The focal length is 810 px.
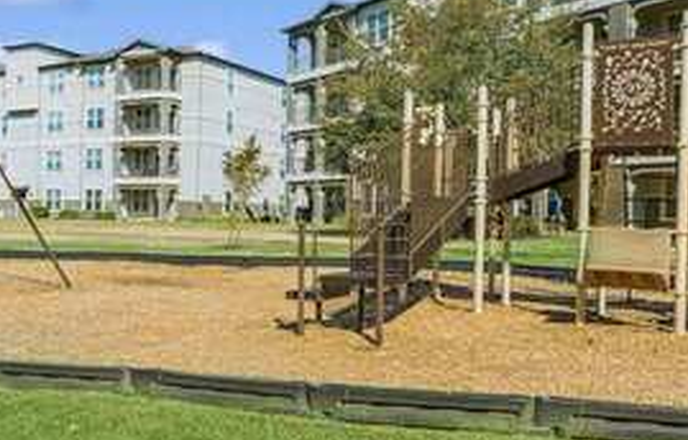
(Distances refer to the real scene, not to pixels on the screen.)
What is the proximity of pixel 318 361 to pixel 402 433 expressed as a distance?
2734mm

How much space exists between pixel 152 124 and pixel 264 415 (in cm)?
6505

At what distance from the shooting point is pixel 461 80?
108 ft

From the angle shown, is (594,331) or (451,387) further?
(594,331)

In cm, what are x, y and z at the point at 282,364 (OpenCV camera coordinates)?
(-66, 154, 867)

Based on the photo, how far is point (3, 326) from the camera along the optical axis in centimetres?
1121

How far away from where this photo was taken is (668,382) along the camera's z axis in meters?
8.22

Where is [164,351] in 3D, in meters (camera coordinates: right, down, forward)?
(-2.08, 1.52, 9.35)

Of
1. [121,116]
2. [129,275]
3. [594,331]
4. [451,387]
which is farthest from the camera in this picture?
[121,116]

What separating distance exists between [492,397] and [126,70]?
68.3m

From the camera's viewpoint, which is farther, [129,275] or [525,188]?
[129,275]

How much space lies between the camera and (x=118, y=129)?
69580mm

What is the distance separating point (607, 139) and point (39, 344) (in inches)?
320

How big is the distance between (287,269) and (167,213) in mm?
50494

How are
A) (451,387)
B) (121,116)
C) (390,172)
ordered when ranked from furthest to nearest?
(121,116) > (390,172) > (451,387)

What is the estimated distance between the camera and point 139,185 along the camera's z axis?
226ft

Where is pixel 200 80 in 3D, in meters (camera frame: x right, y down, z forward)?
(-12.24, -11.85, 68.57)

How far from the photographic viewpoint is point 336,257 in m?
27.6

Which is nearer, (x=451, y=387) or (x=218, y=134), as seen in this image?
(x=451, y=387)

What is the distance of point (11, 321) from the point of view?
38.3 feet

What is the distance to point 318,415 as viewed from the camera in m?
6.66

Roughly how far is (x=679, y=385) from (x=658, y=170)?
85.0 feet

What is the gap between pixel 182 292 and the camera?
1504 centimetres
